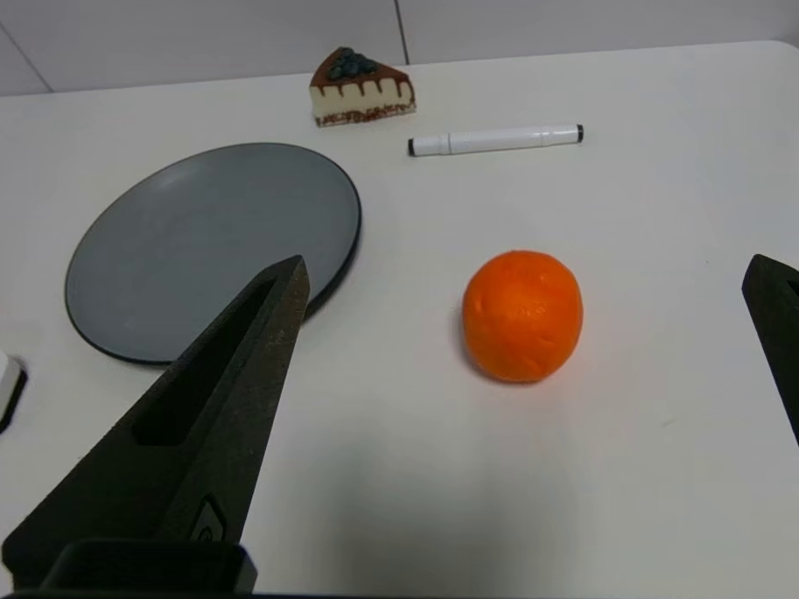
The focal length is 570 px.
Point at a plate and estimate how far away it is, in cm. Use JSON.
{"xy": [213, 245], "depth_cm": 45.1}
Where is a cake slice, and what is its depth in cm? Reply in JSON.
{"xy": [361, 88], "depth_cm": 51.9}
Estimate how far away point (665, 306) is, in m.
0.394
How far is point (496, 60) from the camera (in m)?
0.590
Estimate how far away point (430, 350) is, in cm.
38.8
